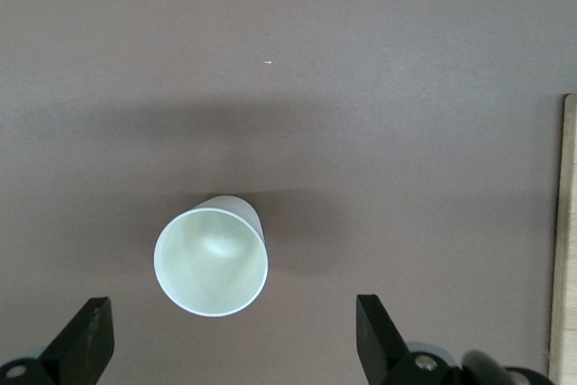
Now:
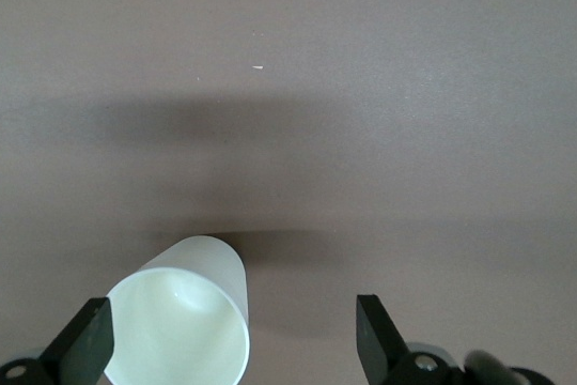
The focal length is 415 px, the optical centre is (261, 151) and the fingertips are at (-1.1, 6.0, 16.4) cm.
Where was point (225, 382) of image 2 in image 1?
[247, 296]
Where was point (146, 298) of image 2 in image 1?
[184, 241]
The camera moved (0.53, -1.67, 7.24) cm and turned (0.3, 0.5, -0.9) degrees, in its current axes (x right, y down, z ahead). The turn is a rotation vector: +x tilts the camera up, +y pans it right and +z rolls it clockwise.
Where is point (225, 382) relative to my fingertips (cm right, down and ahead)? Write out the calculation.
In image 1: (247, 296)
Lens distortion: small
Without the rotation = (247, 296) rotated by (-0.3, -0.5, 0.9) degrees = (241, 298)
Disparity in y = 298 - 382 = -84 px
Pixels from centre = 298 - 151 = 147 px
Depth = (focal length × move down - pixels from centre × move ahead) / disparity = (415 × (-1.67) - 147 × 7.24) / (-84) = (-693.05 - 1064.28) / (-84) = -1757.33 / (-84) = 20.9 cm
Right of the camera = (x - centre x) × depth / focal length = (225 - 261) × 20.9 / 415 = -1.8 cm
Down from the camera = (y - centre y) × depth / focal length = (382 - 151) × 20.9 / 415 = 11.6 cm
From the fingertips = (right, down, depth) - fingertips = (-1.8, 11.6, 20.9) - (-1.1, 6.0, 16.4) = (-0.7, 5.6, 4.5) cm
If I closed now, would that point be between the fingertips? no
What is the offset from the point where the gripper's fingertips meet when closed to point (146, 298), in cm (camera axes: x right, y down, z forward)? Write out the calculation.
In image 1: (184, 241)
Lens distortion: small
Without the rotation = (184, 241) rotated by (-0.3, -0.5, 0.9) degrees = (179, 242)
Disparity in y = 242 - 298 = -56 px
Pixels from centre = 242 - 151 = 91 px
Depth = (focal length × move down - pixels from centre × move ahead) / disparity = (415 × (-1.67) - 91 × 7.24) / (-56) = (-693.05 - 658.84) / (-56) = -1351.89 / (-56) = 24.1 cm
Right of the camera = (x - centre x) × depth / focal length = (146 - 261) × 24.1 / 415 = -6.7 cm
Down from the camera = (y - centre y) × depth / focal length = (298 - 151) × 24.1 / 415 = 8.5 cm
From the fingertips = (right, down, depth) - fingertips = (-6.7, 8.5, 24.1) - (-1.1, 6.0, 16.4) = (-5.6, 2.5, 7.7) cm
If I closed now, would that point be between the fingertips? no
